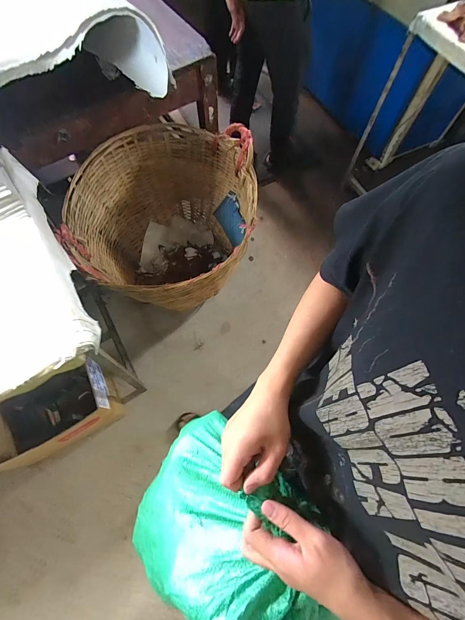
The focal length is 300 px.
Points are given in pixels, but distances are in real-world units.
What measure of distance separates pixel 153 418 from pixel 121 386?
215 millimetres

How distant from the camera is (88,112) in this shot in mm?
1086

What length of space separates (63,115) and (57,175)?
0.942ft

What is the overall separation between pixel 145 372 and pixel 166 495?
39.03 inches

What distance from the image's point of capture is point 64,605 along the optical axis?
1.08 m

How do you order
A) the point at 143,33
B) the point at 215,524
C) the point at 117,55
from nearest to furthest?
the point at 215,524, the point at 143,33, the point at 117,55

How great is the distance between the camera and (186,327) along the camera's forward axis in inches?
60.17

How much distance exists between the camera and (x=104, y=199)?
4.393ft

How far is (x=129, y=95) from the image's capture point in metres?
1.10

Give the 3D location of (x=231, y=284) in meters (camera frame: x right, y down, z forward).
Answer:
(-0.012, -0.139, 1.627)

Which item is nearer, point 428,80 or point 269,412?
point 269,412

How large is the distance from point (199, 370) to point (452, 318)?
133.1 cm

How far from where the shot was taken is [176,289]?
1.02 m

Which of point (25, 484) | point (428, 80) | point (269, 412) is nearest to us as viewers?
point (269, 412)

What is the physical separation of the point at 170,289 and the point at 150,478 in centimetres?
84.6

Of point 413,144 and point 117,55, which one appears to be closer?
point 117,55

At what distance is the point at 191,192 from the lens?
60.43 inches

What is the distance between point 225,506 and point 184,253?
4.421 feet

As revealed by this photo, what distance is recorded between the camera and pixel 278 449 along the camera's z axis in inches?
13.77

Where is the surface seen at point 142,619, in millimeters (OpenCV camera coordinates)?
(-332, 1129, 1053)

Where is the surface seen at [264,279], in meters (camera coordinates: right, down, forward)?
(0.173, -0.167, 1.644)

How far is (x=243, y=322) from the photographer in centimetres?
155.1

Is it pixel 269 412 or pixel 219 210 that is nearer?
pixel 269 412
